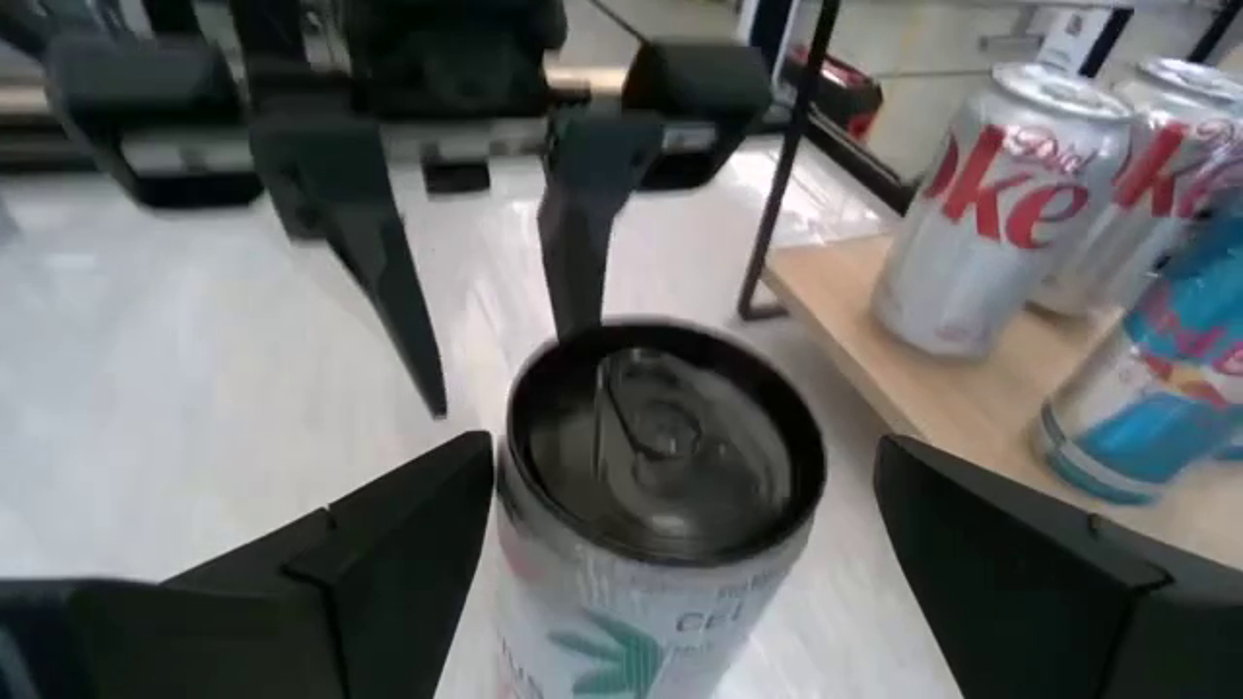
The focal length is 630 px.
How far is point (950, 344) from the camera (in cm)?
29.8
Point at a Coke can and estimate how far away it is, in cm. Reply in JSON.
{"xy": [1185, 96], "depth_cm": 27.8}
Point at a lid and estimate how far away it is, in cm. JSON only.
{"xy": [1051, 88], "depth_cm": 24.7}
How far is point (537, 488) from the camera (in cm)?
9.5
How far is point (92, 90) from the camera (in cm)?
13.6
